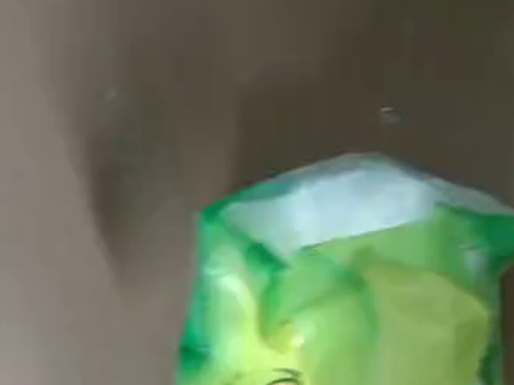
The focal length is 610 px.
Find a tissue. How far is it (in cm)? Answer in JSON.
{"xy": [349, 356], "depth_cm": 14.0}
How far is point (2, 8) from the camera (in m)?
0.185
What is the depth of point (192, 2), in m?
0.192
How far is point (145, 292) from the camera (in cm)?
20.8
